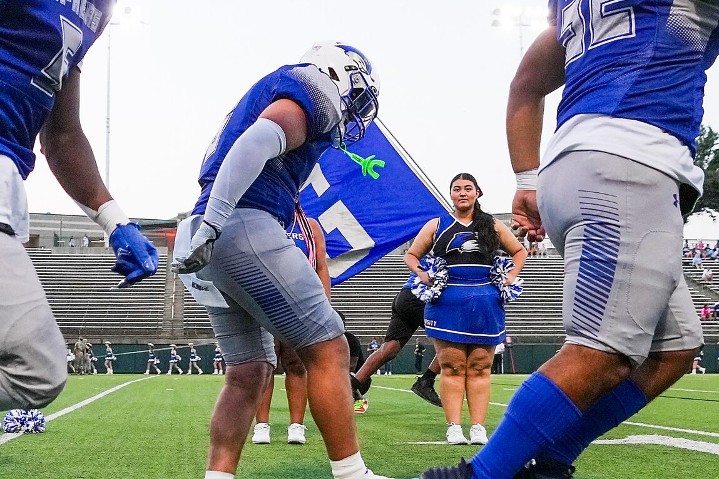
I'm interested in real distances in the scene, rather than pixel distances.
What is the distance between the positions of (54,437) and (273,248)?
4699 mm

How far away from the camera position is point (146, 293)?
159 ft

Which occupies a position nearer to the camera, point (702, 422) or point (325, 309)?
point (325, 309)

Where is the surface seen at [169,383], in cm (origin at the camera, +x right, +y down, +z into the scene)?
(-398, 297, 2256)

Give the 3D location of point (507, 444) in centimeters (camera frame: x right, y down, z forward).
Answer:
(42, 58, 322)

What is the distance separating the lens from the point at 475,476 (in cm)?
324

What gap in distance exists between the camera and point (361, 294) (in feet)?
160

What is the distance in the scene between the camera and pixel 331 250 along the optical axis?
1204 centimetres

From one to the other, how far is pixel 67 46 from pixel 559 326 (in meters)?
45.1

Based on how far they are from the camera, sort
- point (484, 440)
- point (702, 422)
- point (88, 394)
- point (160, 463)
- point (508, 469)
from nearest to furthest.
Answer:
point (508, 469), point (160, 463), point (484, 440), point (702, 422), point (88, 394)

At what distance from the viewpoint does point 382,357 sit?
11263 mm

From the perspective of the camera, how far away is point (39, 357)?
2.90m

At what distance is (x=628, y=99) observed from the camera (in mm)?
3326

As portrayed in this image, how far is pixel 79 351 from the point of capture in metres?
33.5

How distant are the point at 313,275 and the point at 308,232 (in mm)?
3150

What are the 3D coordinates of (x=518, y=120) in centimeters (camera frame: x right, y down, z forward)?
(61, -46, 420)

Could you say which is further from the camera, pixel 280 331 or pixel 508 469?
pixel 280 331

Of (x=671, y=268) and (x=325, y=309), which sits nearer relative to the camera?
(x=671, y=268)

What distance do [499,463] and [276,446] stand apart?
524cm

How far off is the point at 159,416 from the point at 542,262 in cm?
4471

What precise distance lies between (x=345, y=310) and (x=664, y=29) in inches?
1642

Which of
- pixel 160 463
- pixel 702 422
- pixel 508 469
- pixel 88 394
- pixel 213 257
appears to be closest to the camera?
pixel 508 469

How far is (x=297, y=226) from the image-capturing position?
7490 millimetres
